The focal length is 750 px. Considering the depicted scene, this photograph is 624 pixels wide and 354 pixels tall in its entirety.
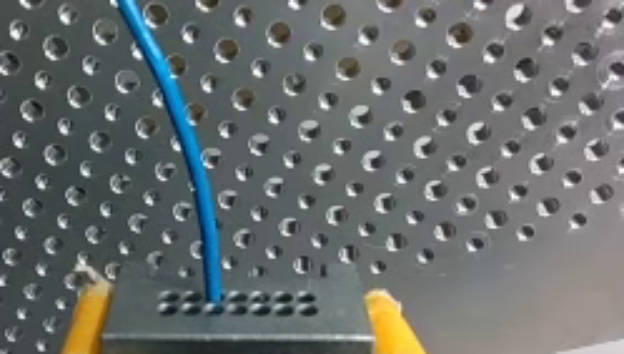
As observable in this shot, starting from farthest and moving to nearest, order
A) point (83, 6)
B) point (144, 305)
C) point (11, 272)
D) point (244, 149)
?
point (11, 272), point (244, 149), point (83, 6), point (144, 305)

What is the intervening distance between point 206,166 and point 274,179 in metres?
0.028

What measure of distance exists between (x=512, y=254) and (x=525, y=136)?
54 millimetres

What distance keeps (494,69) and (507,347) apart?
5.28 inches

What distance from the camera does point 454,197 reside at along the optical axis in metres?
0.308

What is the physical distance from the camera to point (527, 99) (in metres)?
0.289

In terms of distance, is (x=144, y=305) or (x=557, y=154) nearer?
(x=144, y=305)

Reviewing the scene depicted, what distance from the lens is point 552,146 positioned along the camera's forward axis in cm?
29.8

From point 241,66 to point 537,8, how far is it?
0.341 ft

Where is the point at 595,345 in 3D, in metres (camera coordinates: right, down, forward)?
(0.124, 0.074, 0.348)

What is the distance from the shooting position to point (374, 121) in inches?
11.45

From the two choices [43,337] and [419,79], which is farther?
[43,337]

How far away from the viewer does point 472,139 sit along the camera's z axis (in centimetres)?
29.8

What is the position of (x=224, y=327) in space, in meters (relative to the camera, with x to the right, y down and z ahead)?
(-0.013, 0.022, 0.110)

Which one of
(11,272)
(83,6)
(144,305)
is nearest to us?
(144,305)

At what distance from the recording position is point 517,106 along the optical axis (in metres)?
0.290

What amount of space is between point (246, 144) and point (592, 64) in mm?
127

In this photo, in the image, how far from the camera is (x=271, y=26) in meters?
0.272

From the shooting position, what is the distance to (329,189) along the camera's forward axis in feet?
1.000

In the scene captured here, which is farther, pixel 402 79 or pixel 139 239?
pixel 139 239

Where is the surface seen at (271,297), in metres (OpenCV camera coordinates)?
(-0.006, 0.019, 0.117)

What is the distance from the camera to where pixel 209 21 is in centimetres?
27.0

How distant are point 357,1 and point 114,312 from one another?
0.182 metres
